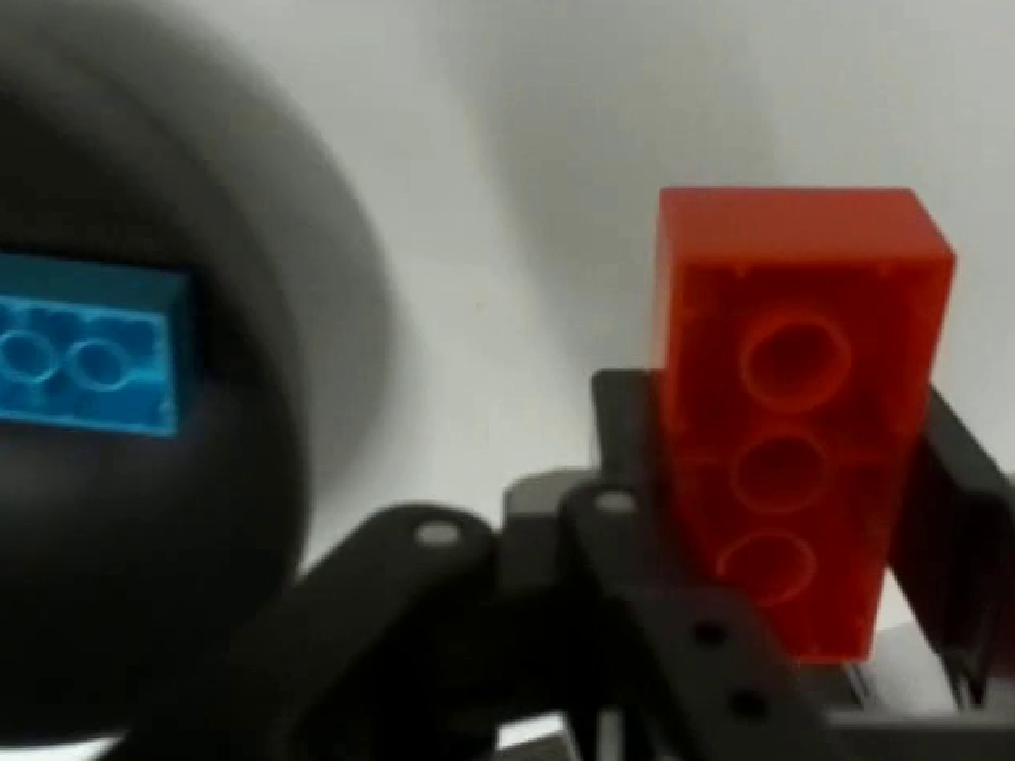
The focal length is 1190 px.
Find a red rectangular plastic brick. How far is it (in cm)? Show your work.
Location: (802, 420)
Edges: (660, 425), (921, 429)
Apparent span = √((921 − 660)² + (429 − 425)²) = 261 px
Real span ≈ 3.3 cm
Depth = focal length × real span / apparent span = 1190 × 3.3 / 261 = 15.0 cm
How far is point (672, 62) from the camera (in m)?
0.237
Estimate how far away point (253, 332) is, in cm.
19.8
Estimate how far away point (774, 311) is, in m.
0.142
